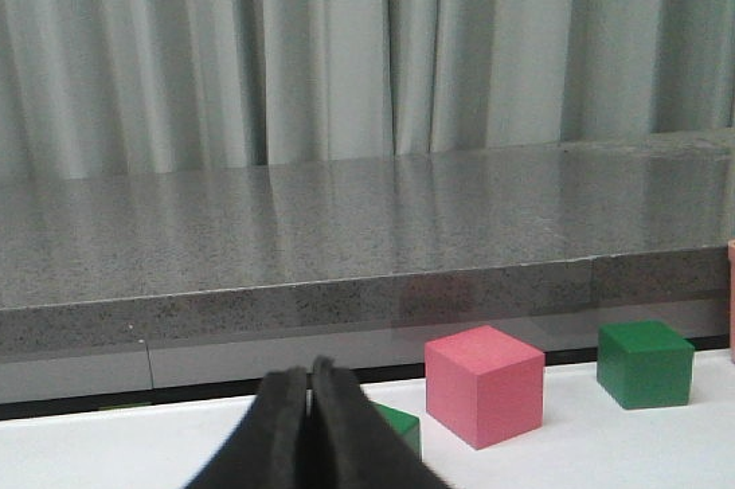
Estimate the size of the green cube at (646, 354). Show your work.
Physical size ~ 6.6 cm
Endpoints: (646, 321), (646, 407)
Size in the image = 407 - 321 = 86 px
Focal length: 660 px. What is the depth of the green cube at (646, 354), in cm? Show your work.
Distance from the camera = focal length * physical size / size in the image = 660 * 6.6 / 86 = 50.7 cm
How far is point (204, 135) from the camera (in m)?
1.148
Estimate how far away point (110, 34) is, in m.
1.090
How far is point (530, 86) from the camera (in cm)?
115.4
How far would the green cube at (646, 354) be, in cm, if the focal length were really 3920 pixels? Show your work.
Distance from the camera = focal length * physical size / size in the image = 3920 * 6.6 / 86 = 300.8 cm
